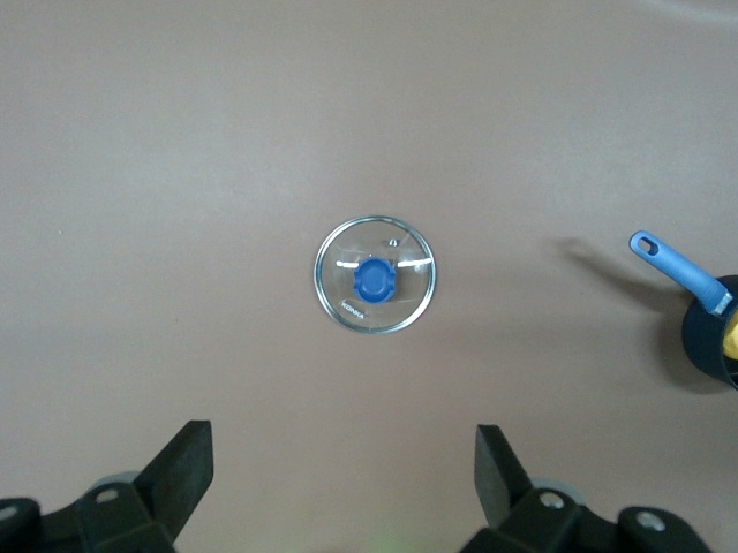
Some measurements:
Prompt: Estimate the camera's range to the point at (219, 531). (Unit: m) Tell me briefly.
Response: The point at (219, 531) lies at roughly 0.705 m from the camera.

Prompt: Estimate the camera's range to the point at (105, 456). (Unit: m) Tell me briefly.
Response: The point at (105, 456) lies at roughly 0.689 m from the camera.

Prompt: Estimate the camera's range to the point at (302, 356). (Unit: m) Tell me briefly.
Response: The point at (302, 356) lies at roughly 0.665 m from the camera.

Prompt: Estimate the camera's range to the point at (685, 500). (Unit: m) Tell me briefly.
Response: The point at (685, 500) lies at roughly 0.691 m from the camera.

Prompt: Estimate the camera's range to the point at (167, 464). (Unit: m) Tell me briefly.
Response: The point at (167, 464) lies at roughly 0.119 m from the camera.

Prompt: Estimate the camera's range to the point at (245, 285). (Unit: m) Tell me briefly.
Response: The point at (245, 285) lies at roughly 0.651 m from the camera.

